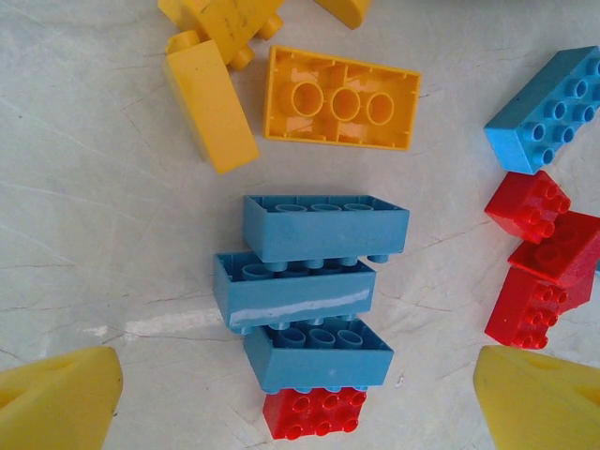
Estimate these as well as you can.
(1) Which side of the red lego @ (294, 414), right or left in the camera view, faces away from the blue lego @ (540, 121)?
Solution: left
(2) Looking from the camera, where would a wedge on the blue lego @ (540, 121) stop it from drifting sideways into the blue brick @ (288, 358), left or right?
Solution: left
